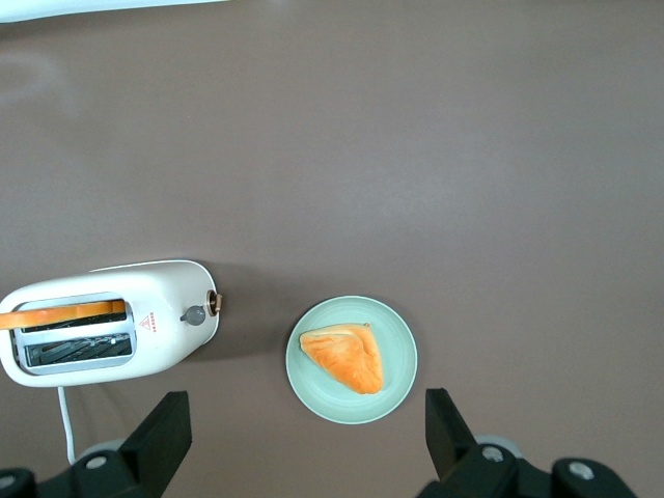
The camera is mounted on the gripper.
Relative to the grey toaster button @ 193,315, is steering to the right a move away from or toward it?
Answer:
away from
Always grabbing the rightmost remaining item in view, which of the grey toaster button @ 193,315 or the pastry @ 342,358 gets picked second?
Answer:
the grey toaster button
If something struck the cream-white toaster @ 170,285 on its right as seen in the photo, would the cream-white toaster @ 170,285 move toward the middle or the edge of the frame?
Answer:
the edge
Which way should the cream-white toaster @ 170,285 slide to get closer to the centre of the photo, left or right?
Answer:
right
